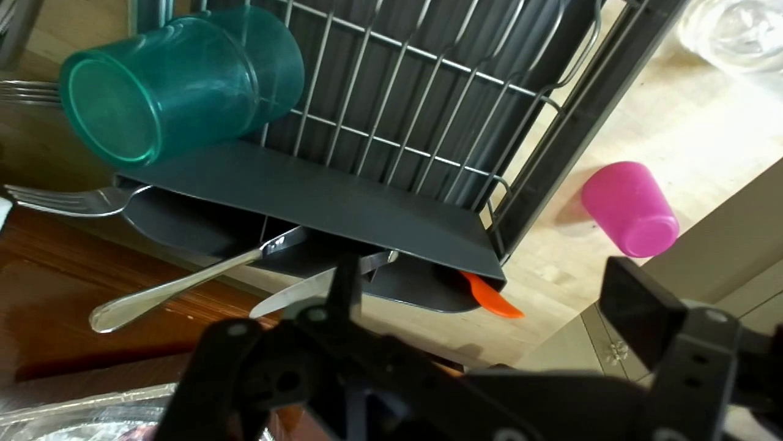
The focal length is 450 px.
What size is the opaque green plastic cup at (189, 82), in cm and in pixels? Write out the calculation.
True size ≈ 15.3 cm
Opposite edges: (68, 119), (299, 50)
Apparent size = √((299 − 68)² + (119 − 50)²) = 241 px
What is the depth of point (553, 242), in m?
0.550
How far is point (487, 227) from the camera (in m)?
0.470
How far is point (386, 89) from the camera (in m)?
0.381
